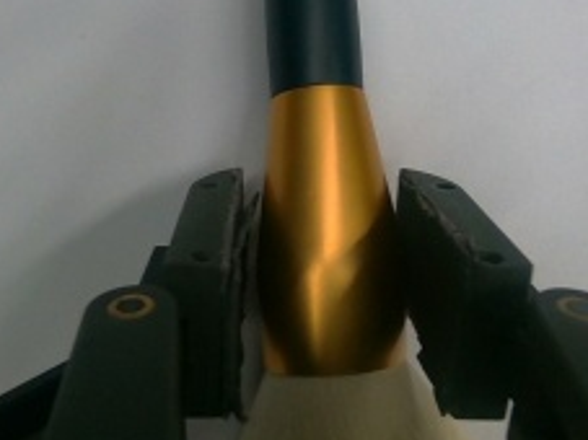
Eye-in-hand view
(1) In the real world, how long is the gold ferrule at (327, 257)?
Solution: ~4.2 centimetres
(2) Tell me the distance between the camera and the brush at (345, 430).
Solution: ~7.1 centimetres
(3) Grasp planning: width of the gold ferrule at (327, 257)?
Solution: ~2.0 centimetres
(4) Where along the depth axis is the gold ferrule at (327, 257), counting from the camera?
Solution: ~8.0 centimetres
